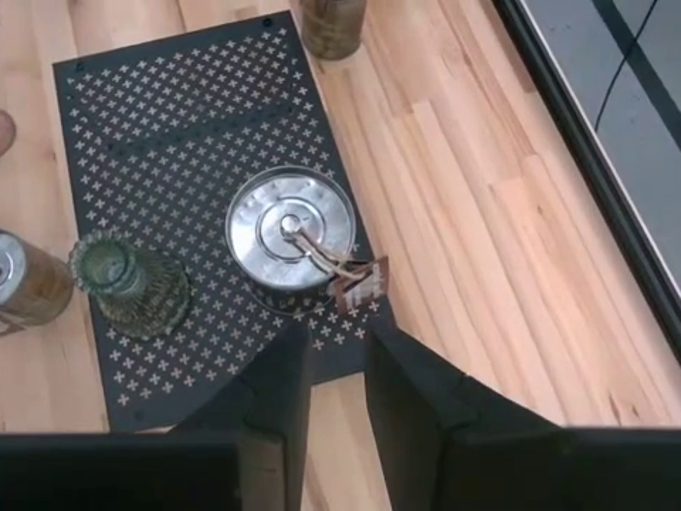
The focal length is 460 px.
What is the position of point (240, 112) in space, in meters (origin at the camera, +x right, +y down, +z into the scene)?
(-0.085, -0.121, 0.382)

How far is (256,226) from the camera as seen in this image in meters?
0.267

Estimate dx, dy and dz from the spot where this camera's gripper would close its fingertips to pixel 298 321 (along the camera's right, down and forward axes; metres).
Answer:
(-0.031, 0.029, 0.228)

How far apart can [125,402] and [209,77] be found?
273 millimetres

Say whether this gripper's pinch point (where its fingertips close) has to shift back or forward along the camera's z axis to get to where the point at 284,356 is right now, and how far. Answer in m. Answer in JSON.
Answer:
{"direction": "back", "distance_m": 0.028}

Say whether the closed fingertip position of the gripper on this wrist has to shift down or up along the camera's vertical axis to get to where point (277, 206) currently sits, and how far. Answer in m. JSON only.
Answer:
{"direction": "up", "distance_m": 0.049}

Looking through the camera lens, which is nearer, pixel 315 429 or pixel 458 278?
pixel 315 429

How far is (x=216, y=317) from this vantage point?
33.2cm

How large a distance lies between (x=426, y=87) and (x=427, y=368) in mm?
547

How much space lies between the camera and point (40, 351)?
0.437 metres

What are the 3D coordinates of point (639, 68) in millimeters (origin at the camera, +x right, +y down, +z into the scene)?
(1060, -667, 1744)

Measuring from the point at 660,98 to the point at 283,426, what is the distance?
2.076m

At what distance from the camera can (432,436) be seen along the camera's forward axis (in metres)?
0.070

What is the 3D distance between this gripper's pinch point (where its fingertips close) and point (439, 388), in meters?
0.041

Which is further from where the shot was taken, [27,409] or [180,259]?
[27,409]

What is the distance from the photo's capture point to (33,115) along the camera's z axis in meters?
0.510

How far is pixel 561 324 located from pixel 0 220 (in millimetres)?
615

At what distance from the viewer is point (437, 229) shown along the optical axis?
51.7 cm

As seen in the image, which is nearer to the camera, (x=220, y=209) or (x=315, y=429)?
(x=220, y=209)

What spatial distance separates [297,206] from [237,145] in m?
0.131

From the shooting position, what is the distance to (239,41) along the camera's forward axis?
1.318 feet

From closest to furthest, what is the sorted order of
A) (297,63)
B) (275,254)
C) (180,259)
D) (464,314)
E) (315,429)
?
(275,254) → (180,259) → (297,63) → (315,429) → (464,314)

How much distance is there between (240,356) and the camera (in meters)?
0.327

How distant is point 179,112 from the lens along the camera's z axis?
0.378 meters

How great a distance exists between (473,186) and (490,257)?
84mm

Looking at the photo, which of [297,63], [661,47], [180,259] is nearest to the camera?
[180,259]

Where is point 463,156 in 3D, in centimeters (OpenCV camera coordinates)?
(14.0, -11.4, 54.7)
